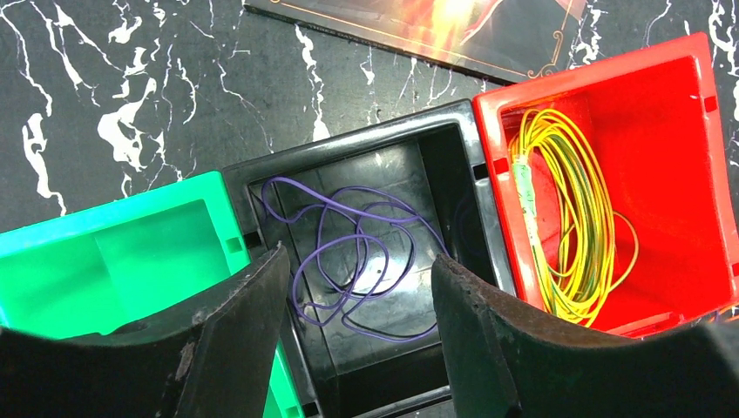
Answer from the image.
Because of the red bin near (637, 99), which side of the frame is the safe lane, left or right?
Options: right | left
left
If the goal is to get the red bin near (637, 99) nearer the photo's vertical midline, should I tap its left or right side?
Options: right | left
right
